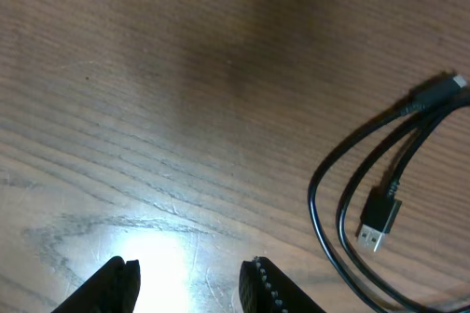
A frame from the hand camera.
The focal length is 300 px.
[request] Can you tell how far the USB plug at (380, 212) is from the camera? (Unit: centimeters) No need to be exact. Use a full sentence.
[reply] The estimated depth of the USB plug at (380, 212) from the camera is 18 centimeters.
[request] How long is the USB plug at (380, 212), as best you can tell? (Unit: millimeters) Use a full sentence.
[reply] Tip to tip, the USB plug at (380, 212) measures about 36 millimeters.
